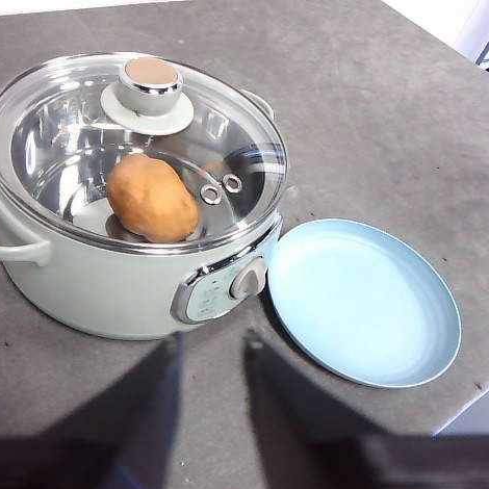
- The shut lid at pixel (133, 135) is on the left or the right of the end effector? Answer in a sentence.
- To center on the shut lid at pixel (133, 135), the arm must translate left.
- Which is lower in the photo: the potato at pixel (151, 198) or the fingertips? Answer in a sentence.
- The fingertips are lower in the photo.
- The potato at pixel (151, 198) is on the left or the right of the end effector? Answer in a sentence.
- To center on the potato at pixel (151, 198), the arm must translate left.
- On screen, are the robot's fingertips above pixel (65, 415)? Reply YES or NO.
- YES.
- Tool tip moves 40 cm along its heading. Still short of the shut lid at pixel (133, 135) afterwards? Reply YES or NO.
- NO
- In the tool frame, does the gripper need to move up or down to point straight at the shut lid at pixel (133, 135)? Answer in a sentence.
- To aim directly at the shut lid at pixel (133, 135), the end effector must shift, in its own frame, up.
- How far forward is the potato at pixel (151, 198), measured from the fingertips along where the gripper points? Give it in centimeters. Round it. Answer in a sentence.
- The approach-axis offset between the TCP and the potato at pixel (151, 198) is 27 cm.
